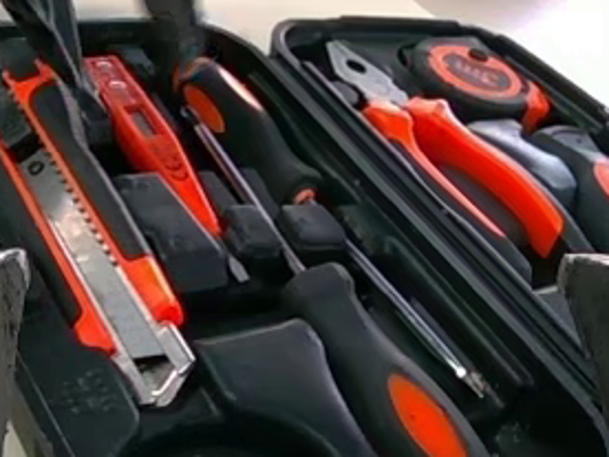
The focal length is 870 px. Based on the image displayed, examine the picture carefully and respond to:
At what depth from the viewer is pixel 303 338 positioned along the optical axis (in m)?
0.235

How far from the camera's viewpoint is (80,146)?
0.831 ft

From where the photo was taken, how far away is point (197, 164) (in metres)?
0.291

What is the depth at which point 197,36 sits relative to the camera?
0.317 metres

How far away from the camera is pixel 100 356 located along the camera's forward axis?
0.213 metres

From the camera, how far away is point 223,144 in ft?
1.001

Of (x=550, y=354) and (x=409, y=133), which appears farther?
(x=409, y=133)

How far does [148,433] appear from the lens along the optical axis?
0.659 ft

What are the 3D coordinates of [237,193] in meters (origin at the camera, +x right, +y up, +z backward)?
(-0.022, 0.012, -0.286)

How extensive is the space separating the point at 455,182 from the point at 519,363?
9.4 centimetres

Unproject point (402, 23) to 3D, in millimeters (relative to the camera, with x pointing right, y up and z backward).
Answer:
(45, 95, -408)

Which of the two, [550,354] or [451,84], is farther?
[451,84]

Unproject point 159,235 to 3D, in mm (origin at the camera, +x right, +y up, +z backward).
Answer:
(-42, -2, -247)

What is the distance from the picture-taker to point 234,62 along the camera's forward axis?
13.33 inches

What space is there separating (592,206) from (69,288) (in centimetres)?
20.5

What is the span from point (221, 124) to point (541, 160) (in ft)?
0.425

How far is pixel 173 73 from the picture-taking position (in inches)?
12.45

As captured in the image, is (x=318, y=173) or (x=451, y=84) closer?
(x=318, y=173)

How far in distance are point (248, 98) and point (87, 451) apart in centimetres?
16.0

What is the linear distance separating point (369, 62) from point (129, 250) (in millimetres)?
181

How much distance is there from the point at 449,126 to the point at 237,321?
133 millimetres
